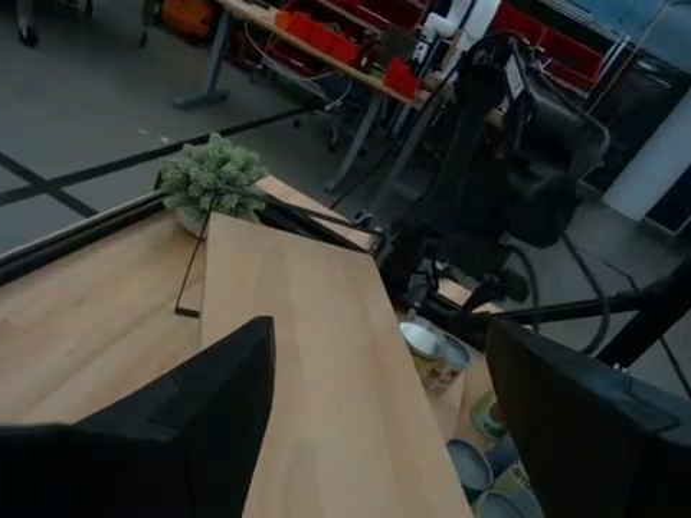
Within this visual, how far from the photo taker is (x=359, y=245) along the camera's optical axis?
34.55 inches

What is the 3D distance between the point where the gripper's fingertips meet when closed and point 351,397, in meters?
0.272

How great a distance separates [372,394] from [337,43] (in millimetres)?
3137

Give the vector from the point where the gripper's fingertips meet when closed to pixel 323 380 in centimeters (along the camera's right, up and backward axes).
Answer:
(-2.9, -7.6, -26.0)

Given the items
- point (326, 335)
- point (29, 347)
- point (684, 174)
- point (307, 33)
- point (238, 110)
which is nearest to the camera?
point (326, 335)

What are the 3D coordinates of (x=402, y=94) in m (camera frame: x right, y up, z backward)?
(0.377, 1.093, -3.096)

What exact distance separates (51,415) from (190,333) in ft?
0.561

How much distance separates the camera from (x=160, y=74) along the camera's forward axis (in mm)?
3922

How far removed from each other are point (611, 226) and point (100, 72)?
5.078 metres

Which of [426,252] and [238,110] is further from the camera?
[238,110]

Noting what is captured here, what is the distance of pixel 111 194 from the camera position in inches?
89.72

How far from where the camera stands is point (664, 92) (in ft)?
15.202

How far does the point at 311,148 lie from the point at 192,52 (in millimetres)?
1972

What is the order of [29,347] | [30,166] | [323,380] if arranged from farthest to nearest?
[30,166], [29,347], [323,380]

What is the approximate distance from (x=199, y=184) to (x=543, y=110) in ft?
1.410

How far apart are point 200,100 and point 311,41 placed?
115.2 centimetres

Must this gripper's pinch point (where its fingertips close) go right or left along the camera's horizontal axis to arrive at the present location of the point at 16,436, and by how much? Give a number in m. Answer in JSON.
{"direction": "left", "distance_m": 0.036}

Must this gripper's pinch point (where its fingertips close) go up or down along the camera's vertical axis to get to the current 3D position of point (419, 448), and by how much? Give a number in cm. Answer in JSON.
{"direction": "down", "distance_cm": 12.5}

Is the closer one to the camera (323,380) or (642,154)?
(323,380)

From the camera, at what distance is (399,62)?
3048 mm

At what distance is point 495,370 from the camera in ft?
0.334

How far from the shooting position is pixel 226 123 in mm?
3694

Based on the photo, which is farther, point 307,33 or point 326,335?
point 307,33

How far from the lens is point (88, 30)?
3.983 m

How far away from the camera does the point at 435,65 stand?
2.856 meters

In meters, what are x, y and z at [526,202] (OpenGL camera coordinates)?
(0.176, 0.055, -0.452)

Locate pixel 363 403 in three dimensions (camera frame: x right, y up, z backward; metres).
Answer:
(0.014, -0.115, -0.367)
